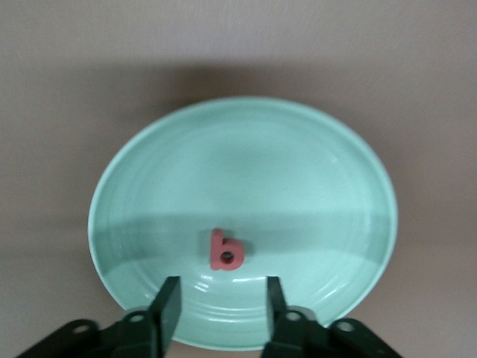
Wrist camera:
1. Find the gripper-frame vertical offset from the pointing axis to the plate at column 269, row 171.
up: 67 mm
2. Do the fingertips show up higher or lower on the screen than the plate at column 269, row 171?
lower
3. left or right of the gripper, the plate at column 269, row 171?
right
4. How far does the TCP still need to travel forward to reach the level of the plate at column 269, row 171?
about 30 mm
